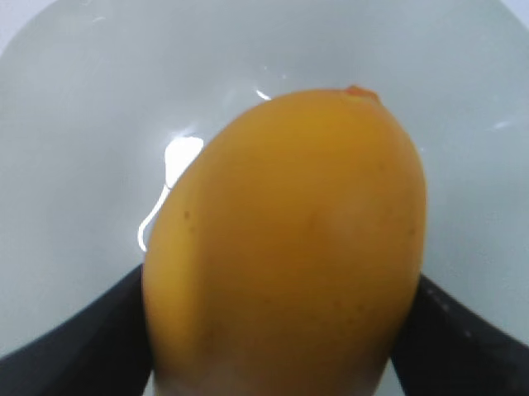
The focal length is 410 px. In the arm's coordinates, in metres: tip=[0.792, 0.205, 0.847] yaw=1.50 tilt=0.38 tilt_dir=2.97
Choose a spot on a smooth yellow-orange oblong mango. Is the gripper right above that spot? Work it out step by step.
Smooth yellow-orange oblong mango: pixel (286, 247)
Spot straight below the gripper: (273, 303)
Offset right in the picture ~ -0.001 m
Offset up in the picture ~ 0.023 m
Picture right, in the arm's axes = (cos(yaw), sin(yaw)) = (cos(1.50), sin(1.50)) = (0.071, 0.997)
Picture up, in the arm's axes = (-sin(yaw), cos(yaw)) = (-0.997, 0.071)
Move = offset right * picture right + offset up * picture up = -0.001 * (0.071, 0.997) + 0.023 * (-0.997, 0.071) = (-0.023, 0.001) m
New position = tip + move = (0.792, 0.205) + (-0.023, 0.001) = (0.769, 0.206) m
Distance to move = sqrt((-0.023)**2 + 0.001**2) = 0.023 m
Lined up (within 0.02 m)? 0.023 >= 0.02, so no
